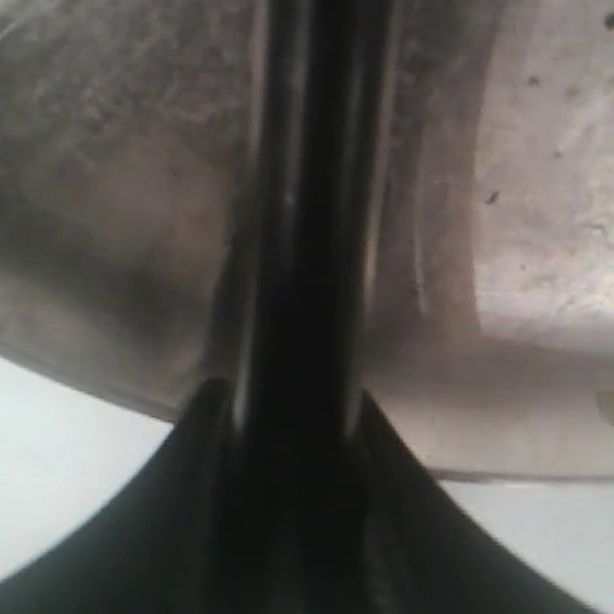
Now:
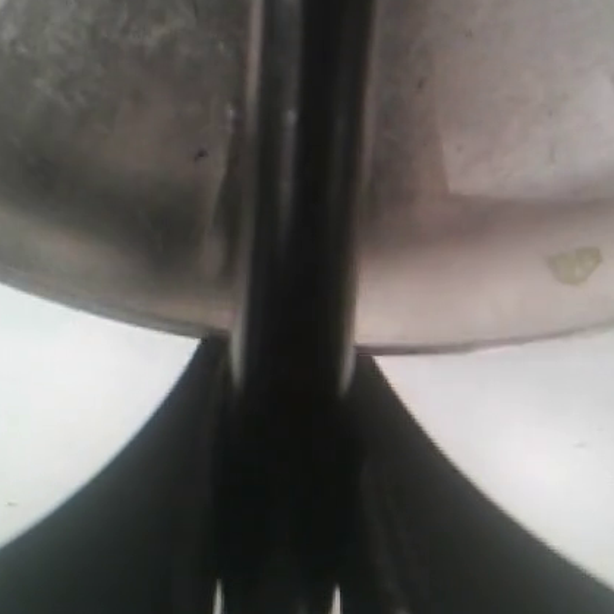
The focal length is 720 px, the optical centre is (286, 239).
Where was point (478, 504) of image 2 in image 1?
on the gripper
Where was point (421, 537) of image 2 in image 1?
on the gripper
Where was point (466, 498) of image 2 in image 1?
on the gripper
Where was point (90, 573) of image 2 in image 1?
on the gripper
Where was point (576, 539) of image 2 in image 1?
out of view
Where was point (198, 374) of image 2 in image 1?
on the gripper
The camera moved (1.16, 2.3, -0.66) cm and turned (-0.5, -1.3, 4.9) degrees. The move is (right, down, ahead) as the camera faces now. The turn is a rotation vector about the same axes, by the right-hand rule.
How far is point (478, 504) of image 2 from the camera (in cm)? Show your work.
Same point in image 1: it moves with the camera, so can't triangulate
Estimated depth: about 7.6 cm
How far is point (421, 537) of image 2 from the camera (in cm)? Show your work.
Same point in image 1: it moves with the camera, so can't triangulate
Estimated depth: about 7.1 cm
